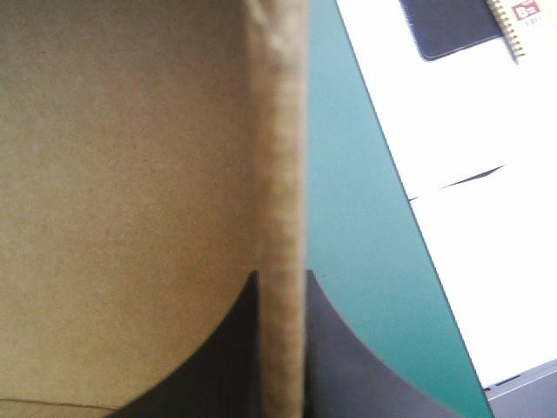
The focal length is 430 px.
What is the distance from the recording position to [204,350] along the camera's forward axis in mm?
79

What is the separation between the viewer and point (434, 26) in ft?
1.13

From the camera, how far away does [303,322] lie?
90 mm

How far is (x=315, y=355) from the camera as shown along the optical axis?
0.256 ft

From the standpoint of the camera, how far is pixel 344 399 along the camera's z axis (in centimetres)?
6.4

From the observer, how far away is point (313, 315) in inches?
3.66

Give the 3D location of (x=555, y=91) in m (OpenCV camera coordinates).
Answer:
(0.221, -0.078, 0.344)

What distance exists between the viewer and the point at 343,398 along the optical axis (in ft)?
0.21

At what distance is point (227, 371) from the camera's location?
7.2 centimetres

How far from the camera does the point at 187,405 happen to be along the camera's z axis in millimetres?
61
